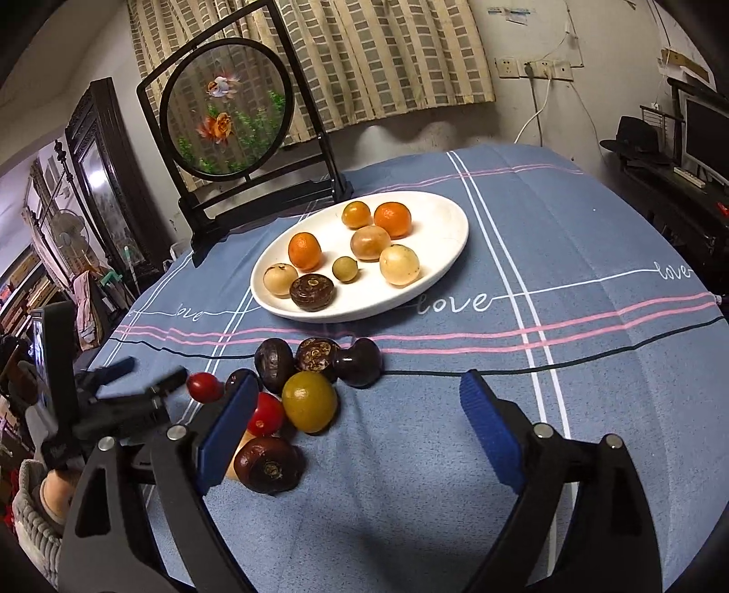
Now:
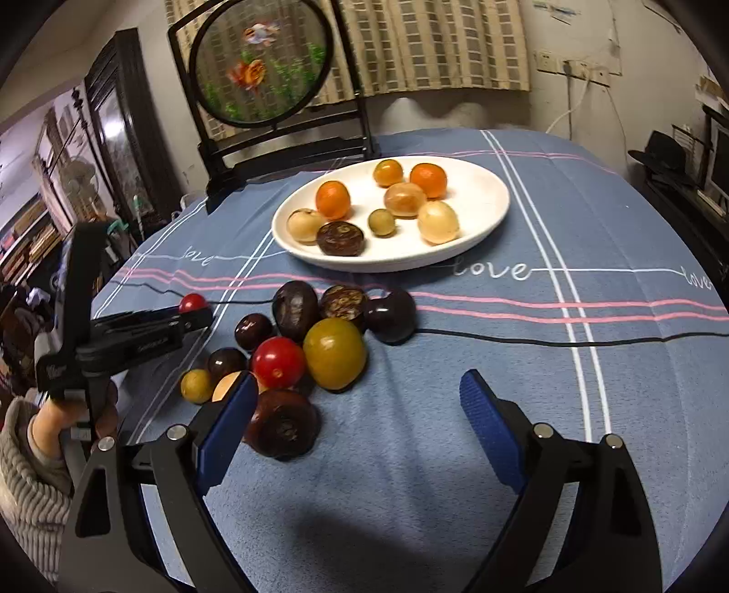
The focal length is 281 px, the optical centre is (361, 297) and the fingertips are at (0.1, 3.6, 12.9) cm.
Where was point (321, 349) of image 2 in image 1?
[296, 400]
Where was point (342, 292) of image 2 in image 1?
[314, 344]
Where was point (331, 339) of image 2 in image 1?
[303, 391]
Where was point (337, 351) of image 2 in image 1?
[310, 400]
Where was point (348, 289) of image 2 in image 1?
[319, 341]
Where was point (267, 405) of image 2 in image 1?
[253, 451]
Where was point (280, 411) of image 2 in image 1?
[265, 455]
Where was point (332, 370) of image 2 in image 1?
[307, 416]
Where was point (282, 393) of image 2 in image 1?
[265, 440]
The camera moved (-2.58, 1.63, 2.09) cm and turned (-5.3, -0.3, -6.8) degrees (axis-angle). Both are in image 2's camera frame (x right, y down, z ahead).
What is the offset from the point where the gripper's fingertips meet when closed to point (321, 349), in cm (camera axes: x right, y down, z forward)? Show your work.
Match in image 1: (296, 400)
Lens distortion: too large to triangulate
Estimated depth ~ 15.3 cm
Right of the camera = (x - centre x) * depth / focal length = (321 - 361) * 15.3 / 281 = -2.2 cm
Down from the camera = (y - centre y) * depth / focal length = (349 - 297) * 15.3 / 281 = 2.8 cm
Offset = (right, down, depth) - fingertips = (-2.2, 2.8, 15.3) - (0.1, 3.6, 12.9) = (-2.3, -0.8, 2.4) cm
Between the fingers? no
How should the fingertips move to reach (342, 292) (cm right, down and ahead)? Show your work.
Match in image 1: (314, 344)
Lens distortion: small
Without the rotation = (314, 344) rotated by (5.3, 0.3, 6.8) degrees = (312, 312)
Parallax in x = 312 - 342 = -30 px
Pixels from centre = 312 - 361 = -49 px
Depth = (focal length * move right - pixels from centre * move ahead) / parallax = (281 * (-2.58) - (-49) * 2.09) / (-30) = (-724.98 - (-102.41)) / (-30) = -622.57 / (-30) = 20.8 cm
Right of the camera = (x - centre x) * depth / focal length = (342 - 361) * 20.8 / 281 = -1.4 cm
Down from the camera = (y - centre y) * depth / focal length = (292 - 297) * 20.8 / 281 = -0.4 cm
Offset = (right, down, depth) - fingertips = (-1.4, -0.4, 20.8) - (0.1, 3.6, 12.9) = (-1.5, -4.0, 7.9) cm
Between the fingers? no
